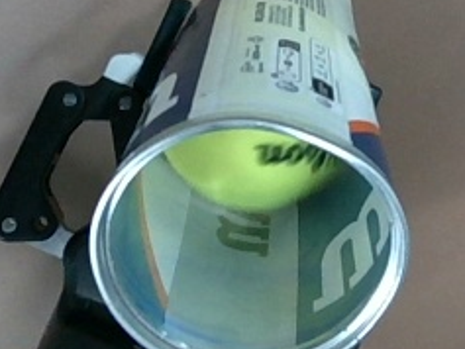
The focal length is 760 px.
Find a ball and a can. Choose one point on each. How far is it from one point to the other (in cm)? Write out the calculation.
Ball: at (267, 157), depth: about 23.8 cm
Can: at (236, 291), depth: about 22.6 cm
Offset across the image: about 4.0 cm
Depth offset = 23.8 - 22.6 = 1.2 cm
Straight-line distance = sqrt(offset across the image^2 + depth offset^2) = sqrt(4.0^2 + 1.2^2) = 4.2 cm
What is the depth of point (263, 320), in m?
0.219
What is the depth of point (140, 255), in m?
0.213
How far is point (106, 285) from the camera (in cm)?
19.6
